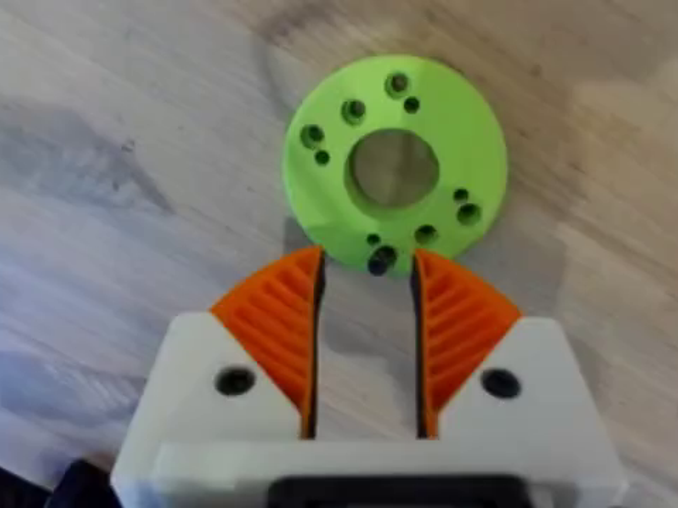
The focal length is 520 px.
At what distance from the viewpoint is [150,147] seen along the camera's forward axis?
0.236m

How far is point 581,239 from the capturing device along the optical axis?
22.3 cm

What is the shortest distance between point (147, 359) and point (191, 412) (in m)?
0.167

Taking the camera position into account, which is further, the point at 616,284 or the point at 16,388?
the point at 16,388

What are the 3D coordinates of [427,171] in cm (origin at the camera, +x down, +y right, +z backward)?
(-3.5, 3.7, -21.7)

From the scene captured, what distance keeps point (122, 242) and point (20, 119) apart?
0.070m

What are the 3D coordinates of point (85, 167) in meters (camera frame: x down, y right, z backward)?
(-0.041, -0.118, -0.244)

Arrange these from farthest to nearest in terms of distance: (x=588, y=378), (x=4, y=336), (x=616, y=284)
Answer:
(x=4, y=336) → (x=588, y=378) → (x=616, y=284)

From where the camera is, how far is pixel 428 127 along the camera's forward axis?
19.6 centimetres

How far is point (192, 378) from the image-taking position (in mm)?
142

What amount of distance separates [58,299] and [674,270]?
0.300 meters

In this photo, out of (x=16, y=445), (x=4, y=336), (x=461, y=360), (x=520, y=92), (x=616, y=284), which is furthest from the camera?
(x=16, y=445)

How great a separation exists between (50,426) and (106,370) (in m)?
0.063

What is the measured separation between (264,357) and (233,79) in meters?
0.124

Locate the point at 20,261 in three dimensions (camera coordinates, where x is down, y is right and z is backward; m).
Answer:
(0.004, -0.164, -0.271)

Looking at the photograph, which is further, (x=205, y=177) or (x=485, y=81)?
(x=205, y=177)

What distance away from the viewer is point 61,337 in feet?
0.940

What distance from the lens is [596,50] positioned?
0.193 m

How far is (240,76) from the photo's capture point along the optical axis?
217 mm

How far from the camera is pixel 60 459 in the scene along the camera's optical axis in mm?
324

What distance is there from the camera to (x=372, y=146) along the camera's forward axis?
0.216m

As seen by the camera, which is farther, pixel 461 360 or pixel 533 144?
pixel 533 144

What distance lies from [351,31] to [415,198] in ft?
0.238
